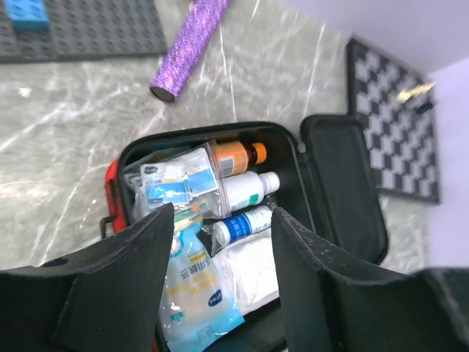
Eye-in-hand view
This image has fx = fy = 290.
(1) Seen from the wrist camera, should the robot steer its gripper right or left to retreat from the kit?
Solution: left
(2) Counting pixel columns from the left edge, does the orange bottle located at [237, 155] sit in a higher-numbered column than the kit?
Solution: no
